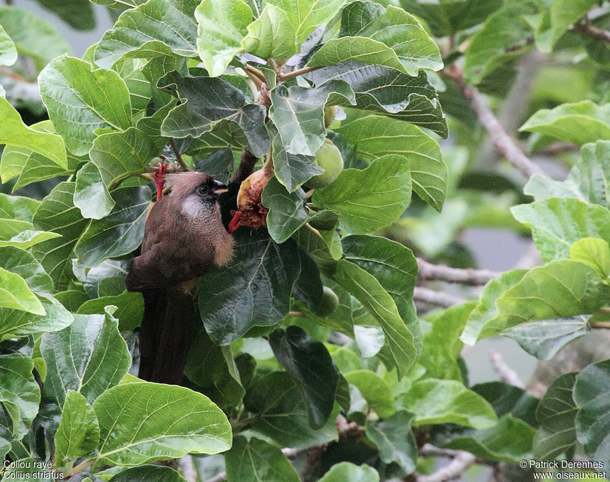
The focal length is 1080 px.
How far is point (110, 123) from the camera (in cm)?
94.5
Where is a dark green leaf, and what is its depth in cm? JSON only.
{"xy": [308, 371], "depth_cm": 101.8}
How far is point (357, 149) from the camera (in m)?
1.016
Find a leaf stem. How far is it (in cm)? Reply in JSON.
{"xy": [296, 73], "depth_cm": 90.6}
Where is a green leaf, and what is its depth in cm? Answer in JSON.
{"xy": [156, 424], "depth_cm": 85.4}
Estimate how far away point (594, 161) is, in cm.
114.4
